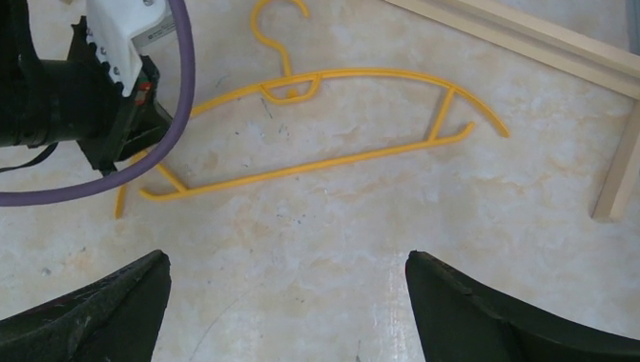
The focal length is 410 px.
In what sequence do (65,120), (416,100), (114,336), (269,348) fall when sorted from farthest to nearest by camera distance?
(416,100), (269,348), (65,120), (114,336)

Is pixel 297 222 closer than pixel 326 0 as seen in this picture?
Yes

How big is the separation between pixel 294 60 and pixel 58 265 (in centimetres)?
31.3

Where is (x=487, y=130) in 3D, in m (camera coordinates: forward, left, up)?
(0.423, -0.168, 0.050)

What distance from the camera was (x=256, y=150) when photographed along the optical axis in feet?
1.358

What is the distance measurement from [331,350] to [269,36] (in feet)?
1.052

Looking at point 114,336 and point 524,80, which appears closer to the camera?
point 114,336

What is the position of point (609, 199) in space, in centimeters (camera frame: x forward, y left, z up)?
(40.1, -27.4, -1.8)

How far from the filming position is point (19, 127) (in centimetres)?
24.5

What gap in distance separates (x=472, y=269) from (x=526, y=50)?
227 mm

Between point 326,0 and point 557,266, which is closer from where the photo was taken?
point 557,266

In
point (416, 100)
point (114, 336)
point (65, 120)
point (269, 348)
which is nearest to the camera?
point (114, 336)

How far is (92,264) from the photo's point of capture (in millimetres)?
391

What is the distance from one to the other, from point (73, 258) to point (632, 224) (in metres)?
0.550

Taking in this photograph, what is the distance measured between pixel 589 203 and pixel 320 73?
296mm

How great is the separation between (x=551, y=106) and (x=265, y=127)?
11.43 inches

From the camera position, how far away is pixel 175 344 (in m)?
0.381

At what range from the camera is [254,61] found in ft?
1.408

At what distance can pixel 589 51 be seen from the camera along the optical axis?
0.392m

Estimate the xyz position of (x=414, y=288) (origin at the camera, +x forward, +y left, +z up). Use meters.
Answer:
(0.139, -0.032, -0.036)

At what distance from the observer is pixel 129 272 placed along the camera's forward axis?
113 mm

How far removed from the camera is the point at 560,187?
1.363 feet

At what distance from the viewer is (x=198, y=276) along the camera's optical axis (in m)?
0.392
